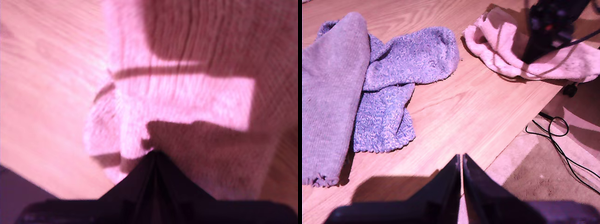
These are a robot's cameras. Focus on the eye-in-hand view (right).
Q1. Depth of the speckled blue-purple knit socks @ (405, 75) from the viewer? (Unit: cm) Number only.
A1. 29.2

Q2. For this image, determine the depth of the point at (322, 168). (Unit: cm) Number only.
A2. 19.2

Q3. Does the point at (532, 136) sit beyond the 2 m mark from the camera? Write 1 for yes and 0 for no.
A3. 0

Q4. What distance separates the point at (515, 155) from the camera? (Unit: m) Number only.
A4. 1.117

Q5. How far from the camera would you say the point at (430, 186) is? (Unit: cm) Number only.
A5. 9.1

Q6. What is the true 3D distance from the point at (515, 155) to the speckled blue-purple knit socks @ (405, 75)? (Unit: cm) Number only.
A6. 95.5

